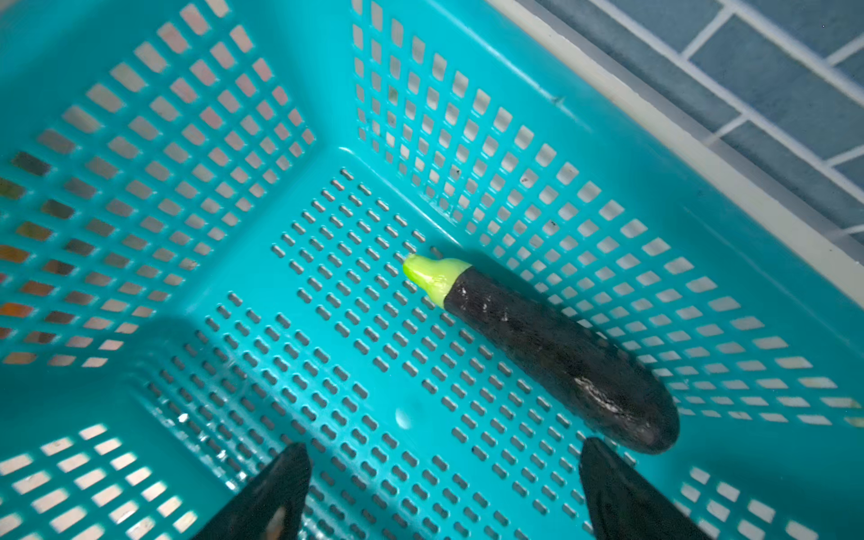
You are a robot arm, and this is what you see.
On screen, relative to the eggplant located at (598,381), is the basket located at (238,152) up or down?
up
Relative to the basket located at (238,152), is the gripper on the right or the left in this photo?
right
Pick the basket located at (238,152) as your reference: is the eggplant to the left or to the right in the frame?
right
